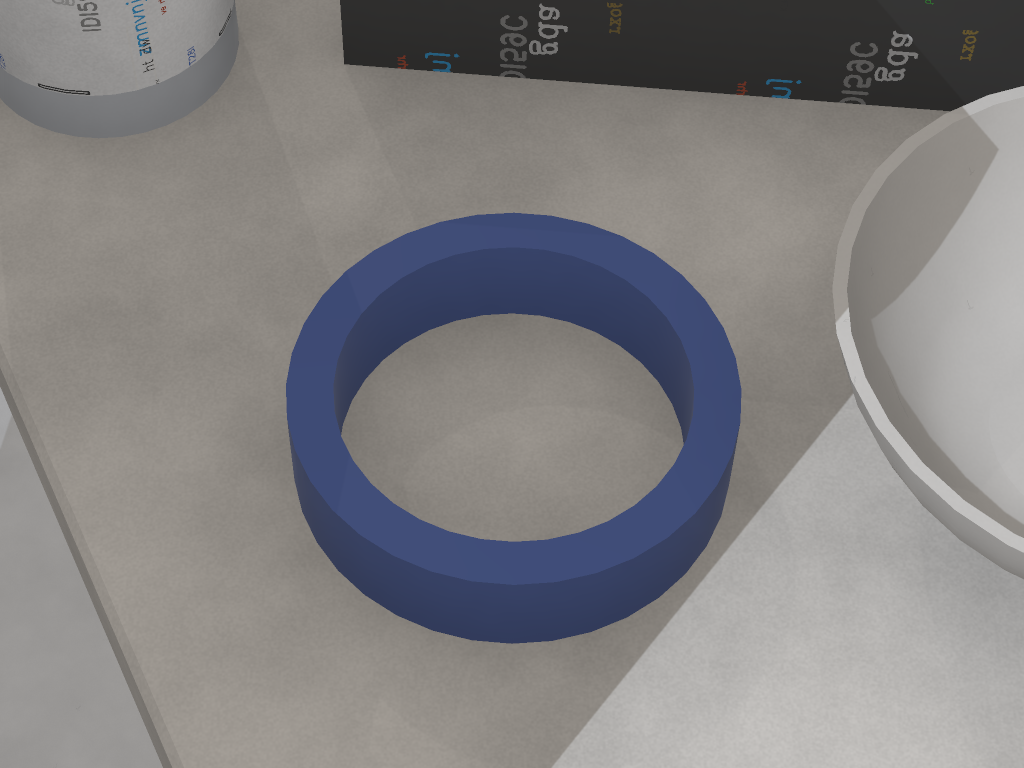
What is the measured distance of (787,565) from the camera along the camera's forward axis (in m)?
0.46

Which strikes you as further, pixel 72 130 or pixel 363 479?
pixel 72 130

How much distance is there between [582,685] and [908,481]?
0.08m

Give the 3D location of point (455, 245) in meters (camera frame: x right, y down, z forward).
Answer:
(-0.012, -0.031, 0.475)

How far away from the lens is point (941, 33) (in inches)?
20.14

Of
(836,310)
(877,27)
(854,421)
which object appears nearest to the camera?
(836,310)

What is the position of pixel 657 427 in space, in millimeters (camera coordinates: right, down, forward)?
(32, 10, 477)

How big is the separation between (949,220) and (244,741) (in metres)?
0.19

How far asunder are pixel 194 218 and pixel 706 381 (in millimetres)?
134

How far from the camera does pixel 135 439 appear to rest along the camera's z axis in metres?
0.47

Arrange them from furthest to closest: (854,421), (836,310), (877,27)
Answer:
(877,27)
(854,421)
(836,310)

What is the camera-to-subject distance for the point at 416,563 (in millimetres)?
427

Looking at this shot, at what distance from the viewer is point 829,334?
49.3 centimetres

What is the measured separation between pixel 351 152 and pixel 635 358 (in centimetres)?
9.1

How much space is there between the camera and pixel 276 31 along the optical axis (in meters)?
0.55

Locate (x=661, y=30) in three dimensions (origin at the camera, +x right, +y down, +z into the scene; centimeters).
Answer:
(3.6, -8.5, 51.9)

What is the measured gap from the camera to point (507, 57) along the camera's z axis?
53.1cm

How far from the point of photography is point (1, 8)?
0.49 metres

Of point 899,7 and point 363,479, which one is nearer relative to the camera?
point 363,479

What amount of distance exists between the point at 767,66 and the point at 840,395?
0.301 ft

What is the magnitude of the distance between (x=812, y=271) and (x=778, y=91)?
5.5 centimetres

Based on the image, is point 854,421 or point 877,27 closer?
point 854,421

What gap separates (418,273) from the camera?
1.549 ft
